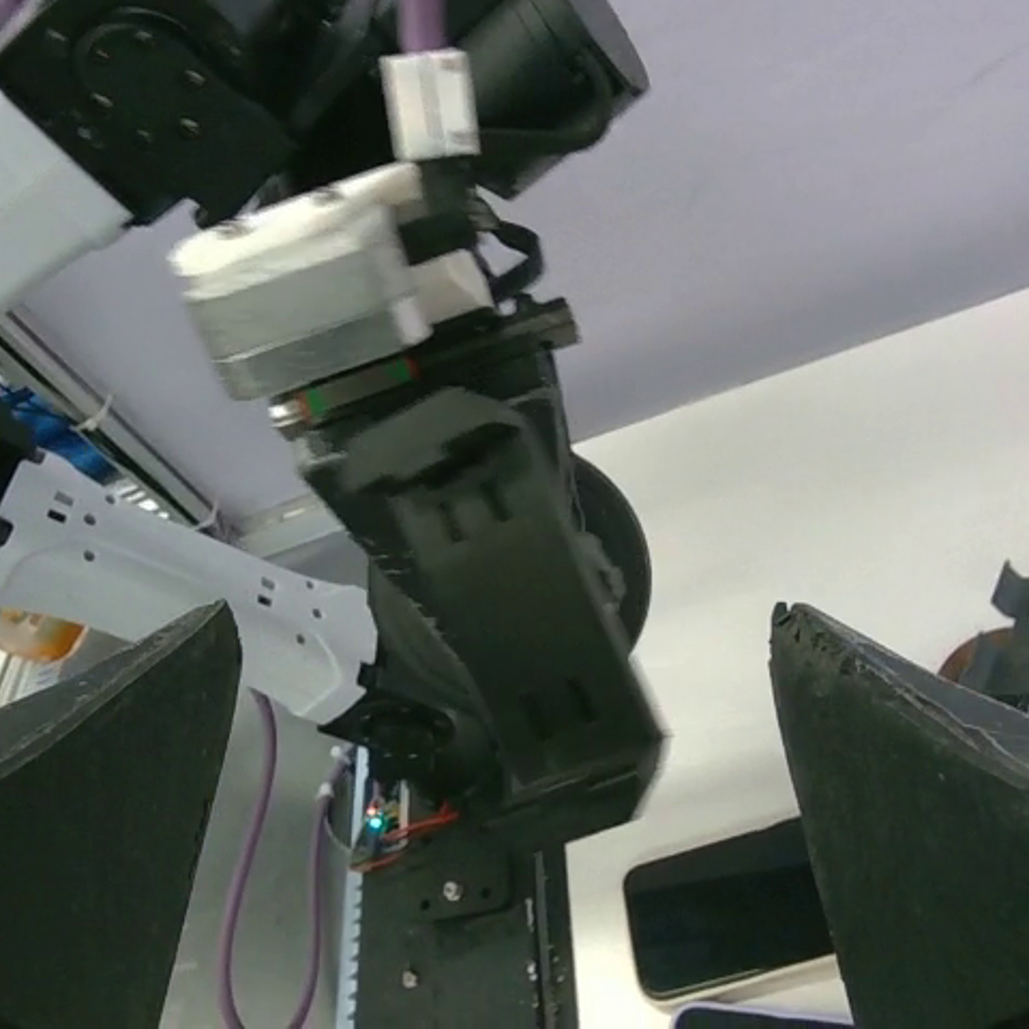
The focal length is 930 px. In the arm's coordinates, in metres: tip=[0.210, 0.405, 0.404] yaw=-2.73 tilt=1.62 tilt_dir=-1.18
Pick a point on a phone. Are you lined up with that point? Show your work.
Phone: at (721, 901)
Going straight down, the gripper lands: below the image
Gap right in the image ≈ -0.043 m
Gap up in the image ≈ 0.086 m
Image right, in the arm's axes = (cos(yaw), sin(yaw)) = (cos(-2.73), sin(-2.73)) = (-0.916, -0.400)
Image up, in the arm's axes = (-sin(yaw), cos(yaw)) = (0.400, -0.916)
Move = gap right × image right + gap up × image up = -0.043 × (-0.916, -0.400) + 0.086 × (0.400, -0.916) = (0.074, -0.062) m
Target = tip + move = (0.210, 0.405) + (0.074, -0.062) = (0.284, 0.343) m
Distance to move = √(0.074² + (-0.062)²) = 0.097 m
Lined up (within 0.02 m)? 0.097 ≥ 0.02, so no
